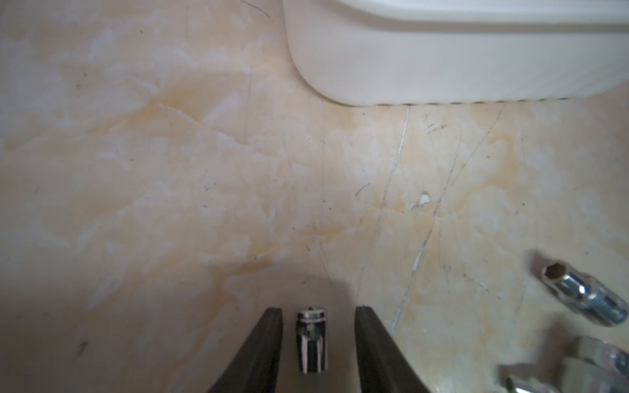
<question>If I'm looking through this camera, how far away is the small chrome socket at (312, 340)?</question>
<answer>around 9.1 centimeters</answer>
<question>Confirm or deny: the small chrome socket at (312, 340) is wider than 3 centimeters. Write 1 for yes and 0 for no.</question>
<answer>0</answer>
